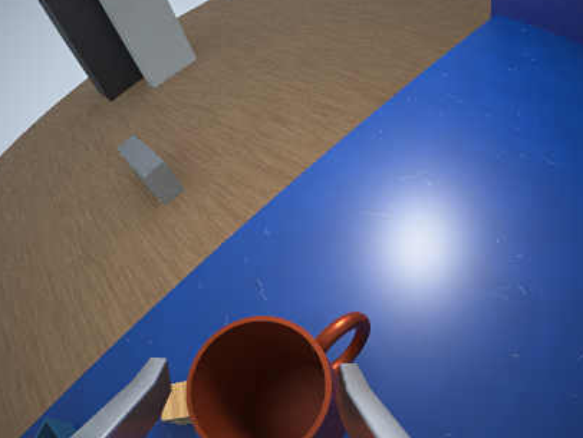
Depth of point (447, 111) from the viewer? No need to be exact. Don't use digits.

sixteen inches

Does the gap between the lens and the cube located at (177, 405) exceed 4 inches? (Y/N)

Y

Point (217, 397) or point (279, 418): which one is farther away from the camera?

point (279, 418)

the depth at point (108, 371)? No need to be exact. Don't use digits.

twelve inches

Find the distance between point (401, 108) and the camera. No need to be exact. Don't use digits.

seventeen inches

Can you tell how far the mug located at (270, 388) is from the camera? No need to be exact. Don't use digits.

ten inches

